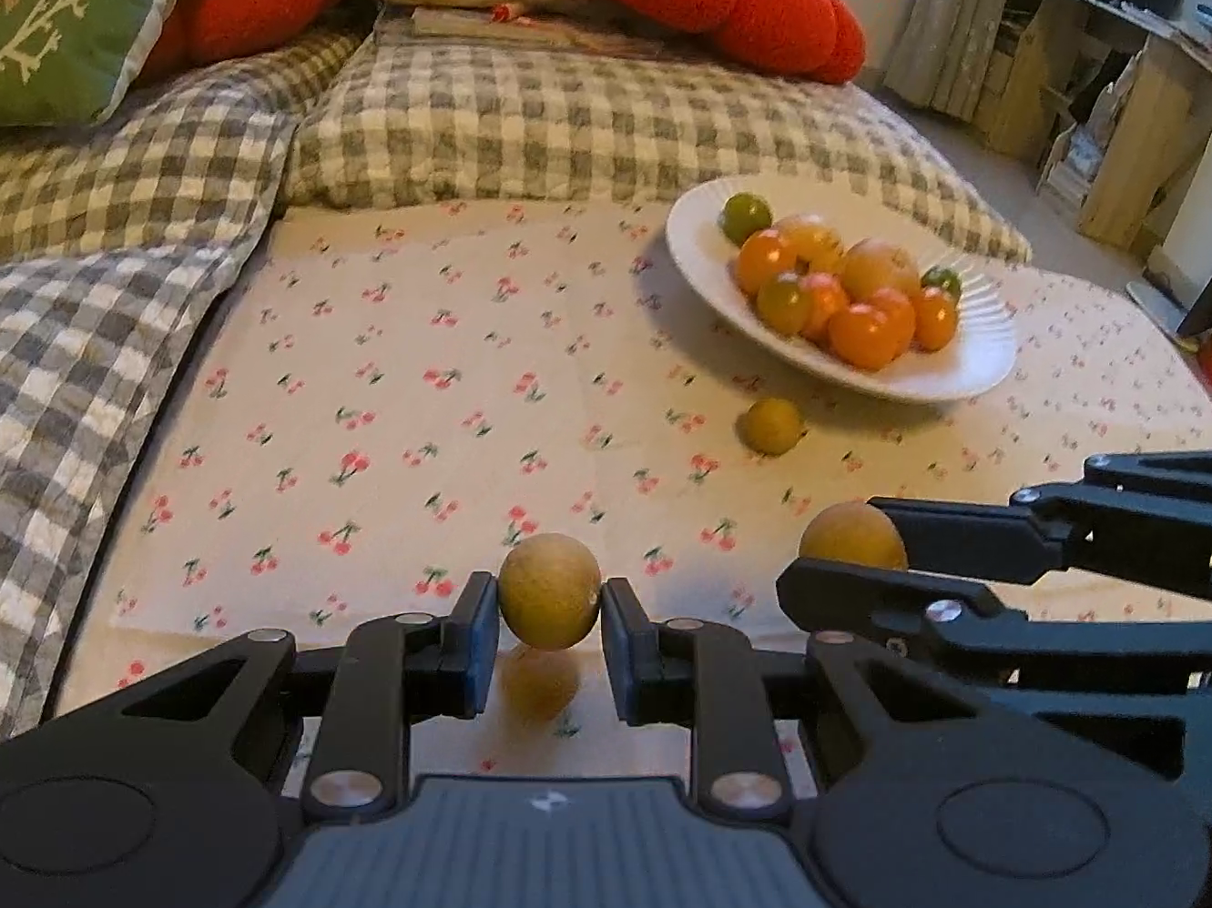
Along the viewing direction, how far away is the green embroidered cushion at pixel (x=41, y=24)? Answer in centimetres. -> That's 29.8 centimetres.
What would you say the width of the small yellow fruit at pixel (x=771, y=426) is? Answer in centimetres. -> Best guess: 2.9 centimetres.
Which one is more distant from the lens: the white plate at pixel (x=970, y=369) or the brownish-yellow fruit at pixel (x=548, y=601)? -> It would be the white plate.
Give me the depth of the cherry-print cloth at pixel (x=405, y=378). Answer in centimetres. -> That's 31.9 centimetres.
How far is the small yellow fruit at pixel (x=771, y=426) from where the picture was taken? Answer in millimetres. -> Depth: 292 millimetres.
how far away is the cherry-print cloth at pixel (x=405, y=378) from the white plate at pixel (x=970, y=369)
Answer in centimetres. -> 29.2 centimetres
